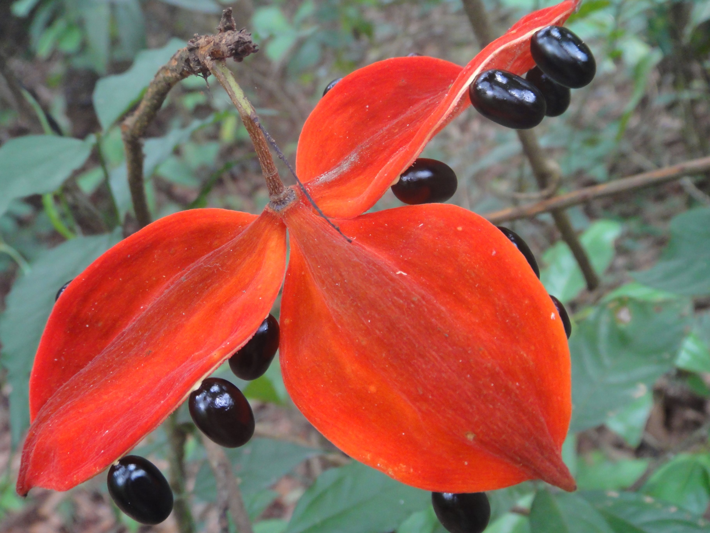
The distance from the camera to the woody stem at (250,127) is 6.9 in.
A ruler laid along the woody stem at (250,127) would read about 1.4 in.
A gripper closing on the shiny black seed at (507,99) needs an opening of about 0.5 in.
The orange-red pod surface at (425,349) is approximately 2.3 in in width.
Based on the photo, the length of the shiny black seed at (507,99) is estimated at 0.7 in.
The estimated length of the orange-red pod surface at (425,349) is 3.4 in.
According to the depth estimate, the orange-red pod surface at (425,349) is 6.7 in from the camera.
